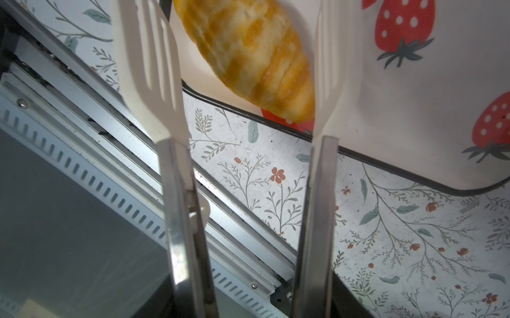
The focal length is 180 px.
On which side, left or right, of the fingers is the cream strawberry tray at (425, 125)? right
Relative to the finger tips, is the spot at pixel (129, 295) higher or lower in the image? lower
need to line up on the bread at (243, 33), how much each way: left 5 mm, up 102 mm
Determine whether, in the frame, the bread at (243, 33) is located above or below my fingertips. above
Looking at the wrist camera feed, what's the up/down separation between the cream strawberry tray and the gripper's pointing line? up 34 mm
